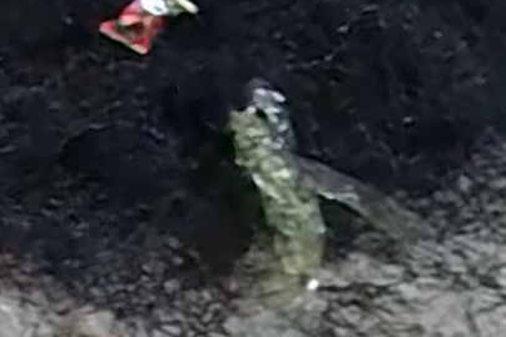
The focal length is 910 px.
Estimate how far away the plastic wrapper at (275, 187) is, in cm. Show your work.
Opposite edges: (249, 86), (314, 270)
Physical span ~ 11.5 cm
Span in the image = sqrt((314 - 249)**2 + (270 - 86)**2) = 195 px
Depth = focal length * physical span / span in the image = 910 * 11.5 / 195 = 53.7 cm
